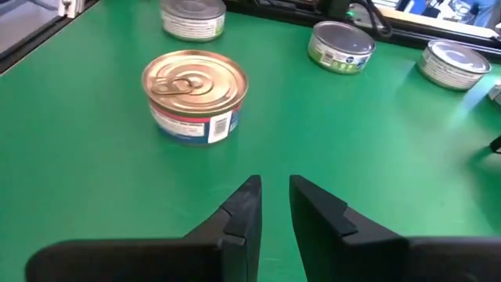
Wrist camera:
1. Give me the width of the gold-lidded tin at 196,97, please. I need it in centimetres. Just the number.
7.2
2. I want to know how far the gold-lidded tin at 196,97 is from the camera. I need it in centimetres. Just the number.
19.5
